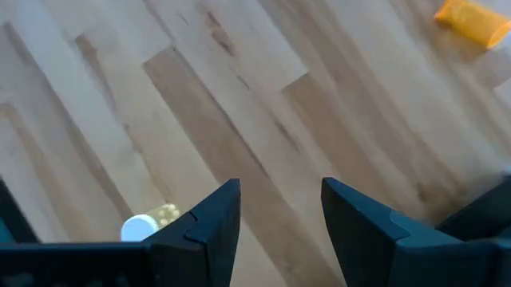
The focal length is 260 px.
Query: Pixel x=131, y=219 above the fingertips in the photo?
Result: No.
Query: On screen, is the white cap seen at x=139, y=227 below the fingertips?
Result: Yes.
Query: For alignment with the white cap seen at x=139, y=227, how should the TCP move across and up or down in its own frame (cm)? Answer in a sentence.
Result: Aligning the claw with the white cap seen at x=139, y=227 in the end effector's frame takes 10.2 cm to the left and 7.1 cm down.
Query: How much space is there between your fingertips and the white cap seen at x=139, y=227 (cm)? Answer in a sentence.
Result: The white cap seen at x=139, y=227 lies roughly 13.9 cm from the fingertips.
